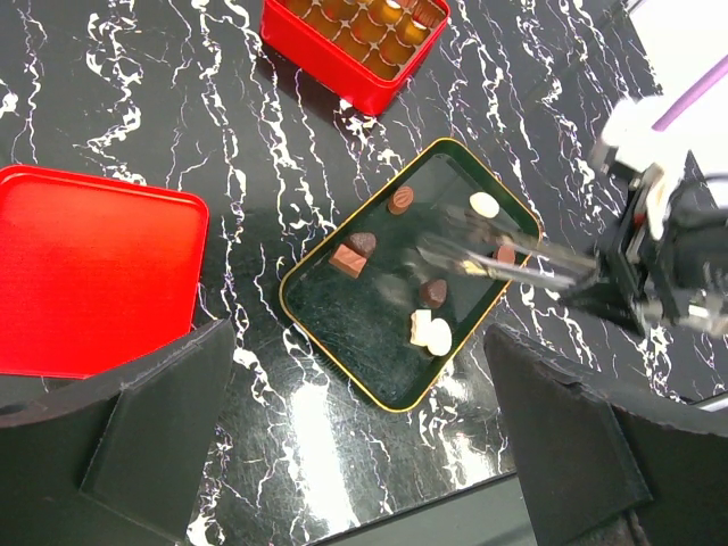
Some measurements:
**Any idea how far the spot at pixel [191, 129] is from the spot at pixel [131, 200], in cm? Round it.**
around 10 cm

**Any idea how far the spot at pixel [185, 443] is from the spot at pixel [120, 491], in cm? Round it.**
around 3 cm

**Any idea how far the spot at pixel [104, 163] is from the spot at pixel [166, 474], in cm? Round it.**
around 43 cm

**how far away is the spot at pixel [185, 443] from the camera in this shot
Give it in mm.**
around 108 mm

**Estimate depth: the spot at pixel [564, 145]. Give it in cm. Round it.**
around 65 cm

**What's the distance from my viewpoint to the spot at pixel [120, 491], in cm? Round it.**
around 8 cm

